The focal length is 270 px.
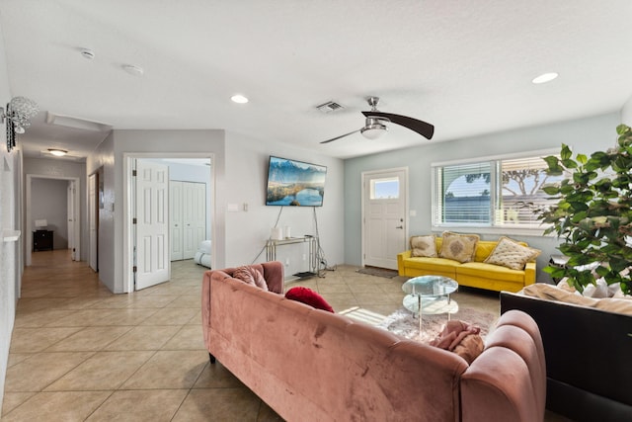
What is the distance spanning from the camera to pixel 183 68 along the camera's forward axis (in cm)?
238

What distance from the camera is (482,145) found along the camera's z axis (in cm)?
446

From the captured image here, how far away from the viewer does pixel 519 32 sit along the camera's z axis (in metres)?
1.89

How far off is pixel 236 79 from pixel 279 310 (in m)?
2.18

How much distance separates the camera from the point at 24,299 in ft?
12.3

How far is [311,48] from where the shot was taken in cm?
208

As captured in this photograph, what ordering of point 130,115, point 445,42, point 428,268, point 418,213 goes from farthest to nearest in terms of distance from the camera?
point 418,213 > point 428,268 > point 130,115 > point 445,42

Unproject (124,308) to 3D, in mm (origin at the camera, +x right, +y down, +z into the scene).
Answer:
(-2404, 1230, 3445)

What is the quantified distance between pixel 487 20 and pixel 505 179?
322cm

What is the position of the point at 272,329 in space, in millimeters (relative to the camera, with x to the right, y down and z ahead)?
(-236, 637, 1472)

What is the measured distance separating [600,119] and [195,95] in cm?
500

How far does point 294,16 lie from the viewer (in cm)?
173

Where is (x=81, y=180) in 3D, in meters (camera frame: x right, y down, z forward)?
(-5.90, -0.77, 6.89)

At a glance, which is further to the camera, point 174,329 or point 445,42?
point 174,329

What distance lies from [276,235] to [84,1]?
3425mm

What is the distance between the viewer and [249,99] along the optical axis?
3031 mm

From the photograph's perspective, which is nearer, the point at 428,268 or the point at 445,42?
the point at 445,42

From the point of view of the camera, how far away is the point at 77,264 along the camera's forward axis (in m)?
6.25

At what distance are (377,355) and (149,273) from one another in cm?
452

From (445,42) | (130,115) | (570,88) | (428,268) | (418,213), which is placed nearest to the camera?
(445,42)

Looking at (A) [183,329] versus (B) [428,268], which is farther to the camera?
(B) [428,268]

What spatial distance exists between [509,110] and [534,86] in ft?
2.18

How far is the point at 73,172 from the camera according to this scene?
22.3 feet
